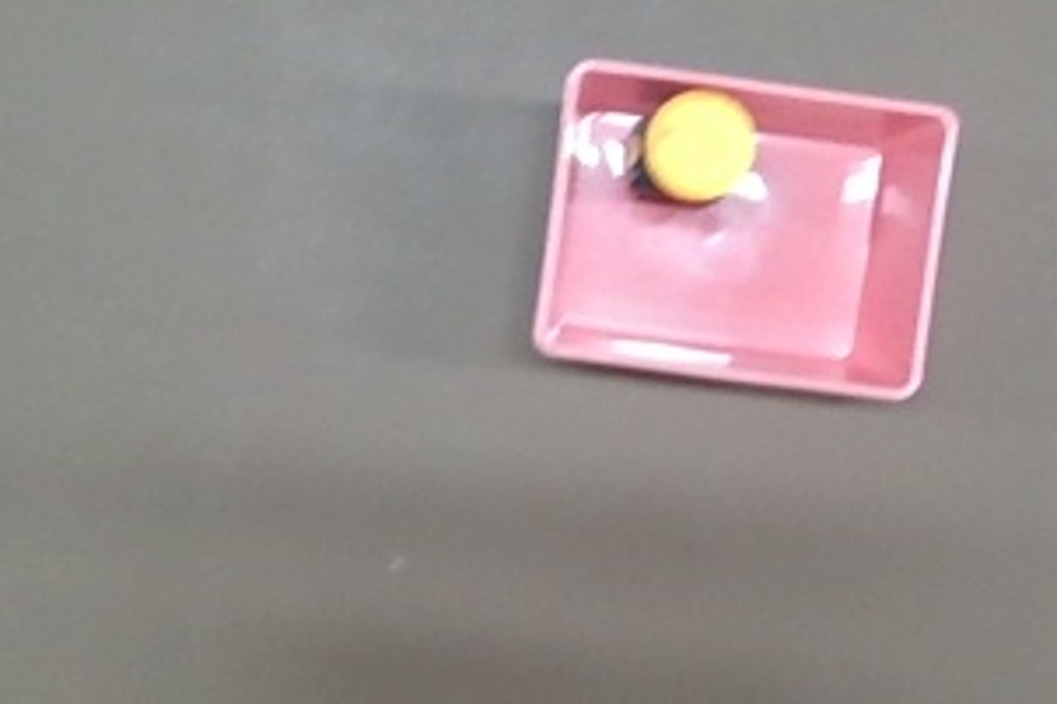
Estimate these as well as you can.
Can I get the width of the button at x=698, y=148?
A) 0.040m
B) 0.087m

A) 0.040m

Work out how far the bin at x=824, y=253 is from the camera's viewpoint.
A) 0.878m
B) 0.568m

B) 0.568m

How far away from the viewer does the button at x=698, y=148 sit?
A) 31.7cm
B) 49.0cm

B) 49.0cm

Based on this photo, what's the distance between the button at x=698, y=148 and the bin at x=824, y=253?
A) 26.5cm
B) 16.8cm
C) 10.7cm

C) 10.7cm

